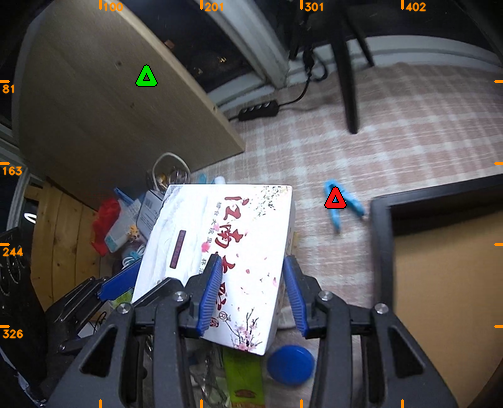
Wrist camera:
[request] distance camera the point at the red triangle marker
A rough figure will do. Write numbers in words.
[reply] one hundred eighty-three millimetres
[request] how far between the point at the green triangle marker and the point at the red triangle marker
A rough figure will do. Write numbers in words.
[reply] two hundred sixty-nine millimetres
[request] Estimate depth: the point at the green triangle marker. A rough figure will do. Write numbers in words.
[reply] one hundred seventy-four millimetres
